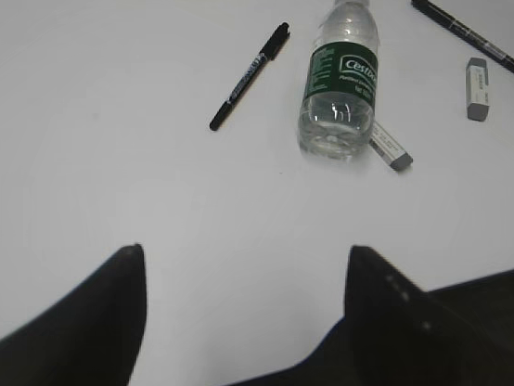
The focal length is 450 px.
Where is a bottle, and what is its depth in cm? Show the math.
Position in the image: (337, 117)
Edges: (311, 62), (376, 75)
Apparent span = sqrt((376 - 311)^2 + (75 - 62)^2) = 66 px
Physical span: about 5.5 cm
Distance = focal length * physical span / apparent span = 450 * 5.5 / 66 = 37.5 cm
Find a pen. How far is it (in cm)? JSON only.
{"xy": [268, 52], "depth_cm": 43.9}
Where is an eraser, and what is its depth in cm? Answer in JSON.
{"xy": [477, 72], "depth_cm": 43.0}
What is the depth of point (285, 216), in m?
0.36
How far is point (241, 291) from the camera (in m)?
0.34
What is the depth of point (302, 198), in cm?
37.3
